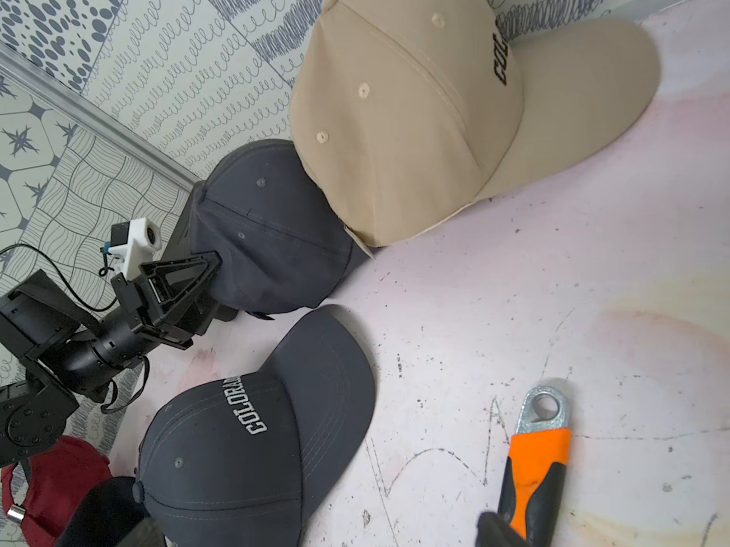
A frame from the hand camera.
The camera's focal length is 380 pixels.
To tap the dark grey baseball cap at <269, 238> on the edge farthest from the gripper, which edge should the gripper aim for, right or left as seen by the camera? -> Left.
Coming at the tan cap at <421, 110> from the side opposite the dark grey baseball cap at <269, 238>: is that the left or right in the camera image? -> Right.
